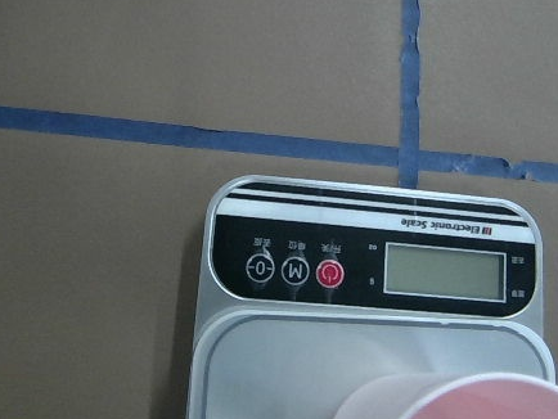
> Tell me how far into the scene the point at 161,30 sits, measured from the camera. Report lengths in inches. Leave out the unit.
10.8
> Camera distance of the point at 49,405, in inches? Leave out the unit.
9.8
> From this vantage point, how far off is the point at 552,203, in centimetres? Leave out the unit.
28.5
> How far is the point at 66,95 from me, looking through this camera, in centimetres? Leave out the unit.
26.5
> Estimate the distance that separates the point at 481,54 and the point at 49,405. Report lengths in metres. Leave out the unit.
0.252
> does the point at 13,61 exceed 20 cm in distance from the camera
yep
